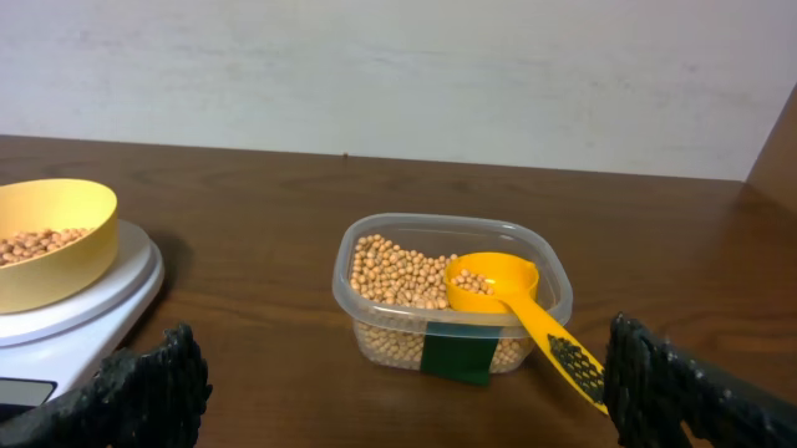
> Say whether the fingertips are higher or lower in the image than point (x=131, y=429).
In the image, the fingertips appear higher than point (x=131, y=429).
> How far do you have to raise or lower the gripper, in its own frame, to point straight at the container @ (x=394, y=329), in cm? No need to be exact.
You'd move 9 cm down.
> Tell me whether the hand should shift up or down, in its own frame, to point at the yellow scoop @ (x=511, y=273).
Shift down.
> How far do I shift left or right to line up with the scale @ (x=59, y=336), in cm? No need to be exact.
Maybe 22 cm left.
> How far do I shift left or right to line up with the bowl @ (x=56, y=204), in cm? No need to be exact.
Maybe 27 cm left.
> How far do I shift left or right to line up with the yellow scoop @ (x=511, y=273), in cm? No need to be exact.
Maybe 8 cm right.
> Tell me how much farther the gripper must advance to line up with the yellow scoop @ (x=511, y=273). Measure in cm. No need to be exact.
Roughly 18 cm.
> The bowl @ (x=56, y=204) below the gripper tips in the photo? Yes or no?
No.
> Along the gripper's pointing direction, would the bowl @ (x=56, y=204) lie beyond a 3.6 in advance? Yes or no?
yes
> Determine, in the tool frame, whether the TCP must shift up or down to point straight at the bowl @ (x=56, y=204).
You'd move down.
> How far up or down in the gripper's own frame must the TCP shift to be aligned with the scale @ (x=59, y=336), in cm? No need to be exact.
It's 11 cm down.
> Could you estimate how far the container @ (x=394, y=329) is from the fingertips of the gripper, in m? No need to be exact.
The gap is 0.15 m.
